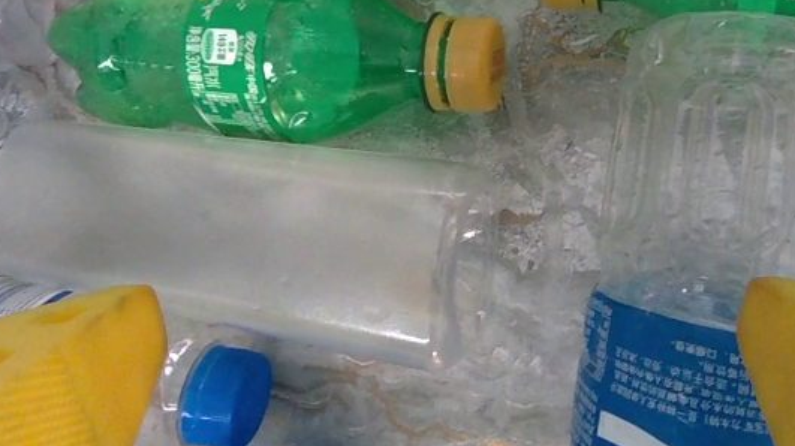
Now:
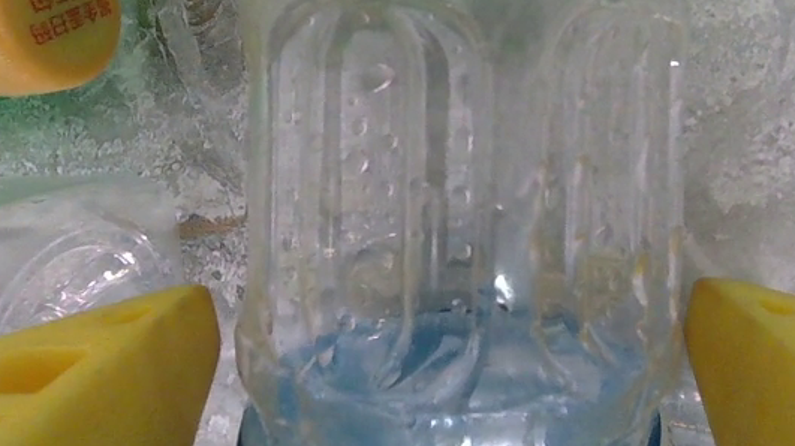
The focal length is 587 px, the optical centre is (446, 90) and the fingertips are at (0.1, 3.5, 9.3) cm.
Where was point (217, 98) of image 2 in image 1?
[534, 137]
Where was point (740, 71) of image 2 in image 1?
out of view
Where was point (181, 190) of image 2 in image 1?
[499, 193]
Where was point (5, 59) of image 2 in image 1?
[483, 87]
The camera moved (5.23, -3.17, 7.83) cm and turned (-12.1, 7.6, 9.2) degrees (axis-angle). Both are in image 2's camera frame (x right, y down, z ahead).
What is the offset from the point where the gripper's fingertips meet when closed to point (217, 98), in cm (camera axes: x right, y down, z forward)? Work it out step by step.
Match in image 1: (534, 137)
Lens distortion: small
With the camera's turn undone = (534, 137) rotated by (12.1, -7.6, -9.2) degrees = (452, 5)
Disparity in x = 452 - 217 = 235 px
Pixels from centre = 452 - 446 = 6 px
Depth = (focal length * move right - pixels from centre * move ahead) / disparity = (587 * 5.23 - 6 * 7.83) / 235 = (3070.01 - 46.98) / 235 = 3023.03 / 235 = 12.9 cm
Right of the camera = (x - centre x) * depth / focal length = (217 - 446) * 12.9 / 587 = -5.0 cm
Down from the camera = (y - centre y) * depth / focal length = (98 - 90) * 12.9 / 587 = 0.2 cm
From the fingertips = (right, down, depth) - fingertips = (-5.0, 0.2, 12.9) - (0.1, 3.5, 9.3) = (-5.1, -3.3, 3.6) cm
Between the fingers? no
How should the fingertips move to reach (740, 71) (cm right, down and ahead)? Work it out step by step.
Match in image 1: out of view, so can't triangulate
Depth by eye ~ 10.8 cm
Right of the camera = (x - centre x) * depth / focal length = (740 - 446) * 10.8 / 587 = 5.4 cm
Down from the camera = (y - centre y) * depth / focal length = (71 - 90) * 10.8 / 587 = -0.3 cm
From the fingertips = (right, down, depth) - fingertips = (5.4, -0.3, 10.8) - (0.1, 3.5, 9.3) = (5.3, -3.8, 1.5) cm
Between the fingers? no
